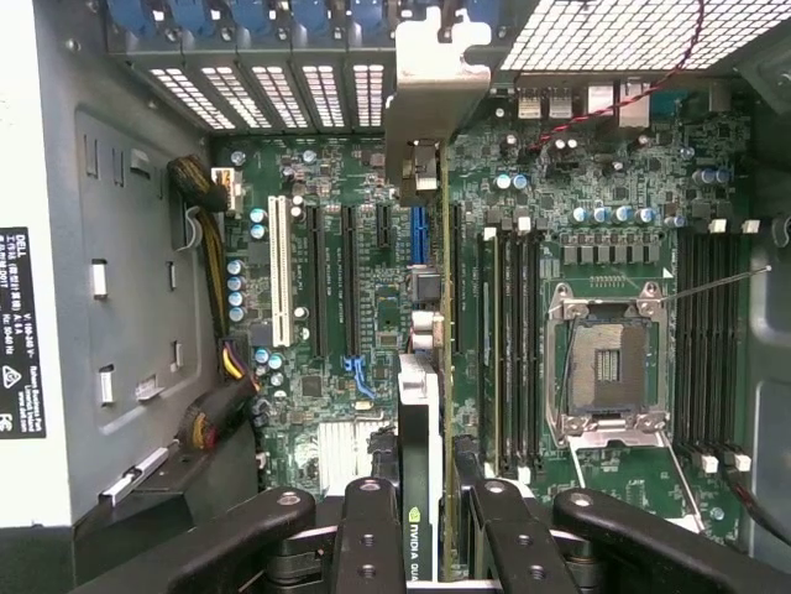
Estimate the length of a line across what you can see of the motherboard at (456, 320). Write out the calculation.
Actual size: about 31.6 cm
Endpoints: (232, 323), (745, 317)
Size in the image = sqrt((745 - 232)^2 + (323 - 317)^2) = 513 px
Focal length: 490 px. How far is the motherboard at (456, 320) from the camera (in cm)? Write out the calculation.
Distance from the camera = focal length * actual size / size in the image = 490 * 31.6 / 513 = 30.2 cm
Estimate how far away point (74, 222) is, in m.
0.157
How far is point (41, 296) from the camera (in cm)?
14.6
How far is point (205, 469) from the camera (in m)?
0.206
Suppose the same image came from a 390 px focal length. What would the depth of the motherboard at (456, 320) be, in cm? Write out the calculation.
Distance from the camera = focal length * actual size / size in the image = 390 * 31.6 / 513 = 24.0 cm
